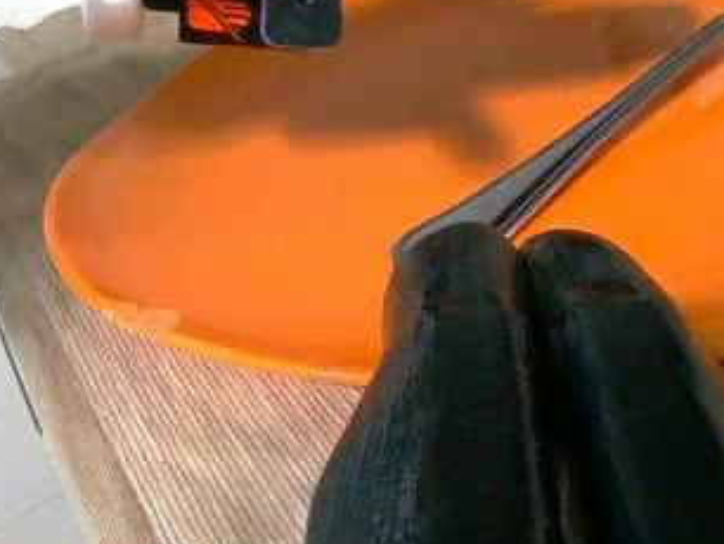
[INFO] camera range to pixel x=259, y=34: 0.184 metres
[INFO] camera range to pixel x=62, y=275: 0.226 metres
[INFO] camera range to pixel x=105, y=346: 0.225 metres
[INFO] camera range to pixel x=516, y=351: 0.072 metres
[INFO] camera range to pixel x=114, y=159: 0.260 metres
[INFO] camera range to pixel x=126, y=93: 0.325 metres
